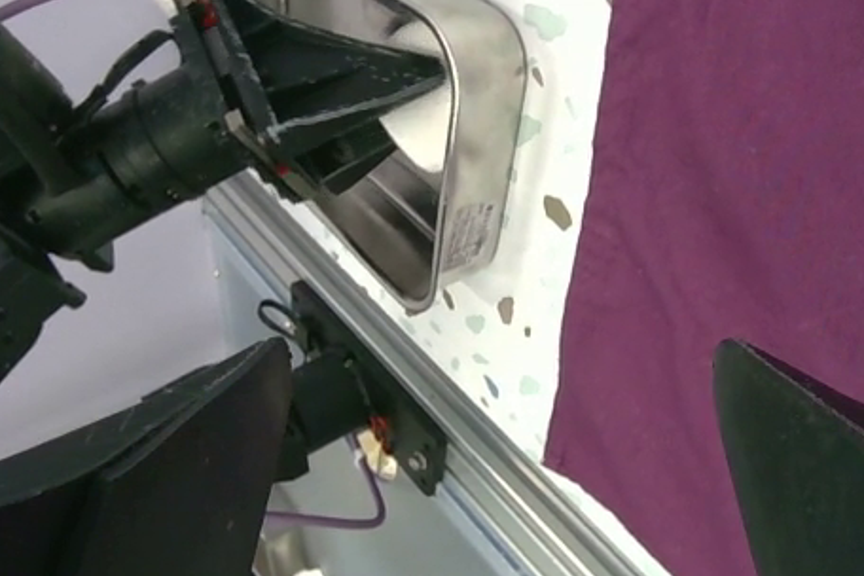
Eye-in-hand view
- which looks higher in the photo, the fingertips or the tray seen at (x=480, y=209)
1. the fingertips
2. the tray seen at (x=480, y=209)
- 2. the tray seen at (x=480, y=209)
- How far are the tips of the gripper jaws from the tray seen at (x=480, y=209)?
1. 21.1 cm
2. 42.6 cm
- 1. 21.1 cm
